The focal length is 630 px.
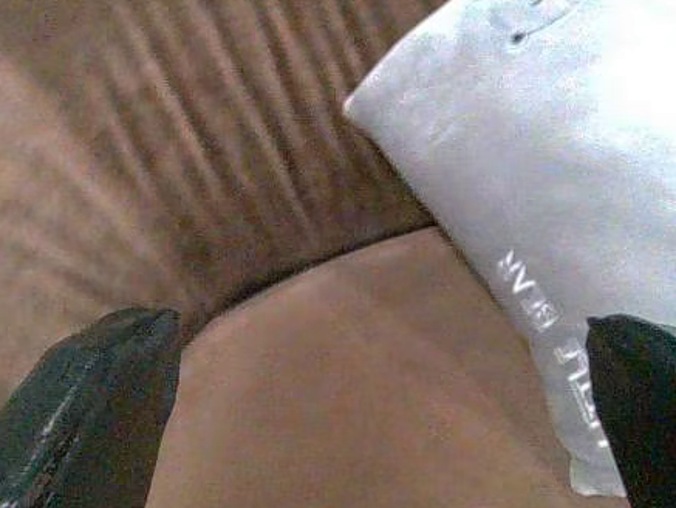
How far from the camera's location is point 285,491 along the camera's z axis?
481 mm

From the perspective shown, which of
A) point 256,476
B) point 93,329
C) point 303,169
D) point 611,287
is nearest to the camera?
point 93,329

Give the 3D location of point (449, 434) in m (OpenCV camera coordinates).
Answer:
(0.086, 0.141, 0.485)

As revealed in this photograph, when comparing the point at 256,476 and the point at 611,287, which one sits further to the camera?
the point at 256,476

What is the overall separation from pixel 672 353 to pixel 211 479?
481 mm

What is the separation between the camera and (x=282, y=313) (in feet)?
2.07

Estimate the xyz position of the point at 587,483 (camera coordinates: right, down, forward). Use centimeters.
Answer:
(17.2, 15.9, 43.0)

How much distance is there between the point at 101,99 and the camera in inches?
21.48

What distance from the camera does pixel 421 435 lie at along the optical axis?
1.604 ft

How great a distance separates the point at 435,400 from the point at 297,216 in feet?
0.78

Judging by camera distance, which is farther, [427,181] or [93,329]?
[427,181]

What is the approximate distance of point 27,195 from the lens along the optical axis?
505mm

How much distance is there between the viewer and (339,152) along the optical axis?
62.6 centimetres

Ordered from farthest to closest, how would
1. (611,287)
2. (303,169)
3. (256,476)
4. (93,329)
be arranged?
(303,169)
(256,476)
(611,287)
(93,329)

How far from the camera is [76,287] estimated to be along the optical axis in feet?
1.73

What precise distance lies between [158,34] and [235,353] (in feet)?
0.98

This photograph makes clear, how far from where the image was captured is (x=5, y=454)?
0.200 ft

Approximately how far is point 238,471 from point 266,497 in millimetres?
37

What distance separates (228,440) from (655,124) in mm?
403

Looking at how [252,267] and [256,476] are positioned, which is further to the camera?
[252,267]

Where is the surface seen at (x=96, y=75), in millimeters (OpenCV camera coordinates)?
(-208, -154, 543)

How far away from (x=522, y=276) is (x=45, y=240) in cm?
37.7

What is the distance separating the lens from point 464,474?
1.506 ft
